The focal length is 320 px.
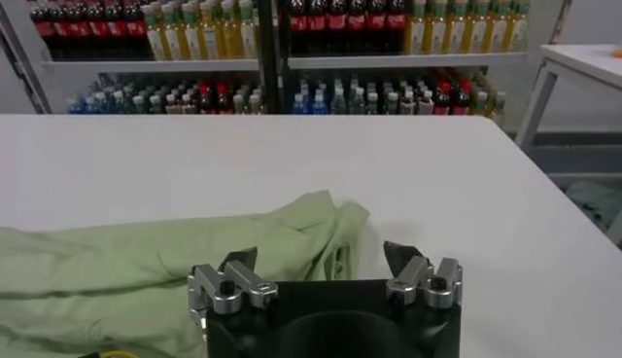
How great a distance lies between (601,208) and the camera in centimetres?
108.6

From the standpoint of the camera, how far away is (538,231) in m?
0.338

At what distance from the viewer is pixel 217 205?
1.259 ft

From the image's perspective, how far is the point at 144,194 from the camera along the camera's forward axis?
0.408 metres

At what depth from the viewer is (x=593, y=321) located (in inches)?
9.98

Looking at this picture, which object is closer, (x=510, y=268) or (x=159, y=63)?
(x=510, y=268)

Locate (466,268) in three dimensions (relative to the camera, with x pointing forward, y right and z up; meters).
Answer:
(0.300, 0.143, -0.079)

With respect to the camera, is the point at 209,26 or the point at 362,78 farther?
the point at 362,78

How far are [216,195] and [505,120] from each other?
135.0 cm

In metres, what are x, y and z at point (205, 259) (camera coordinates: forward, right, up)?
(0.313, -0.106, -0.074)

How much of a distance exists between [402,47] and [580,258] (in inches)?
42.26

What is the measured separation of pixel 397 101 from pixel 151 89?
1070 mm

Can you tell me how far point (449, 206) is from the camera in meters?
0.374

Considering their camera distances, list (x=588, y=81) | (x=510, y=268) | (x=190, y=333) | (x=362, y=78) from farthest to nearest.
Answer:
(x=362, y=78) → (x=588, y=81) → (x=510, y=268) → (x=190, y=333)

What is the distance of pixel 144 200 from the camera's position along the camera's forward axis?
1.300 feet

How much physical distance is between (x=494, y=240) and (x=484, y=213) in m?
0.043

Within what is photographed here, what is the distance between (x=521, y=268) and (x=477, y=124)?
0.320 metres

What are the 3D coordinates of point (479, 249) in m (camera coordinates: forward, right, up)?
(0.318, 0.164, -0.066)

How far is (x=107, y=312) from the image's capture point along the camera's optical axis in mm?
268

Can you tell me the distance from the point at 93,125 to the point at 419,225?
23.03 inches

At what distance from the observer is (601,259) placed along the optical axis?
12.00 inches

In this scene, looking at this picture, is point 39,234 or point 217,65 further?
point 217,65

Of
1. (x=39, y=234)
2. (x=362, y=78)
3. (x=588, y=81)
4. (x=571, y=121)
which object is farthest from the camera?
(x=571, y=121)
